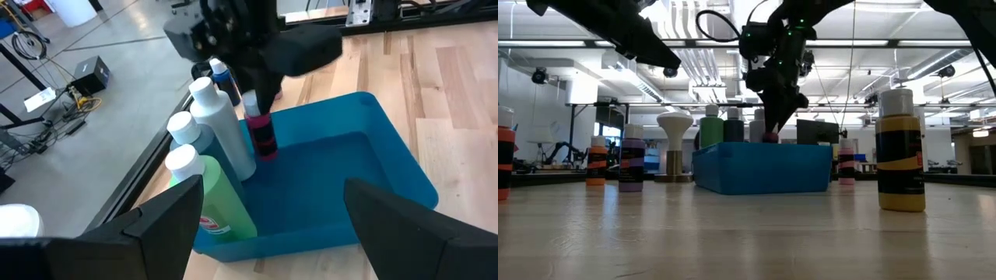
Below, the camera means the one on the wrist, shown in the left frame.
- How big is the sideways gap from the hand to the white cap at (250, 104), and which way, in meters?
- 0.011 meters left
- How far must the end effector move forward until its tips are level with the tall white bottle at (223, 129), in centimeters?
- 19.4 centimeters
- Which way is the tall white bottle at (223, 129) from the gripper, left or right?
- Left
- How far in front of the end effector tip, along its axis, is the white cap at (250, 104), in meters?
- 0.200 meters
